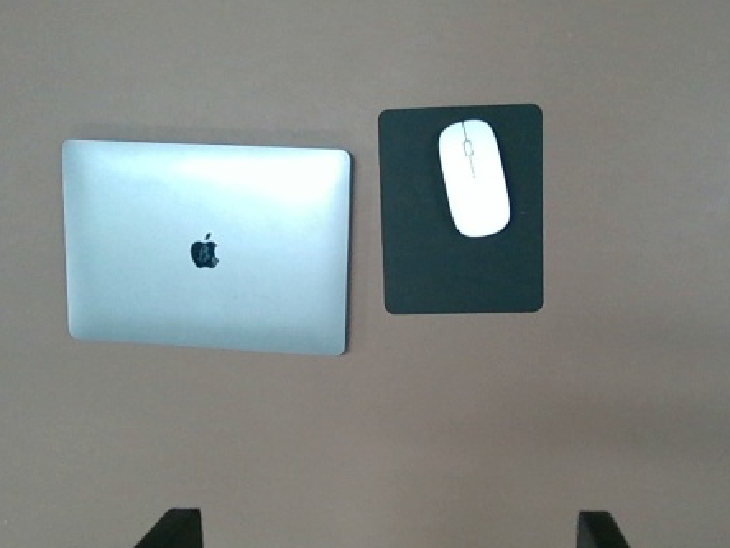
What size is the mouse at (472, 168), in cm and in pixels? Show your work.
Real size ~ 11.4 cm
Opposite edges: (463, 120), (486, 235)
Apparent size = sqrt((486 - 463)**2 + (235 - 120)**2) = 117 px
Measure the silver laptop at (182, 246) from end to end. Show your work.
Real size ~ 30.5 cm
Opposite edges: (66, 242), (347, 252)
Apparent size = sqrt((347 - 66)**2 + (252 - 242)**2) = 281 px
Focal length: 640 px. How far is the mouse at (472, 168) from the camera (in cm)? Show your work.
Depth = focal length * real size / apparent size = 640 * 11.4 / 117 = 62.4 cm
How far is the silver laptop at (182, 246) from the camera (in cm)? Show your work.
Depth = focal length * real size / apparent size = 640 * 30.5 / 281 = 69.5 cm
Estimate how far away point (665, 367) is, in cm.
66.1
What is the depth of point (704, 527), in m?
0.683
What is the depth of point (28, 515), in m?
0.730
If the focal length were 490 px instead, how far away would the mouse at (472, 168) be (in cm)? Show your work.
Depth = focal length * real size / apparent size = 490 * 11.4 / 117 = 47.7 cm
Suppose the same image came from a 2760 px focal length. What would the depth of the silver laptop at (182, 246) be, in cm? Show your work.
Depth = focal length * real size / apparent size = 2760 * 30.5 / 281 = 299.6 cm
